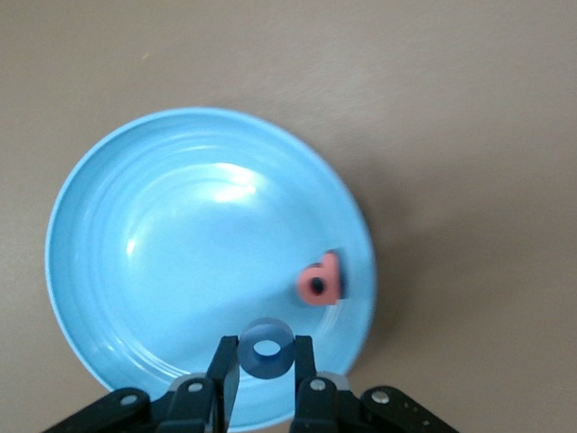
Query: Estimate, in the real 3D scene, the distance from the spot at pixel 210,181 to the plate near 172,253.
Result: 5.3 cm
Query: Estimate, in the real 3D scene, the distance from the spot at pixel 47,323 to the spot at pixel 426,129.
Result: 28.3 cm
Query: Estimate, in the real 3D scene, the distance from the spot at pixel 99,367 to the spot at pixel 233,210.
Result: 13.2 cm
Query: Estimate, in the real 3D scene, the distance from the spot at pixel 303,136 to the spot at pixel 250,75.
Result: 4.7 cm
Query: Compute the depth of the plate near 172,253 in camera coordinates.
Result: 23.3 cm
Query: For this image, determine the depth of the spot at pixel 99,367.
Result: 23.0 cm
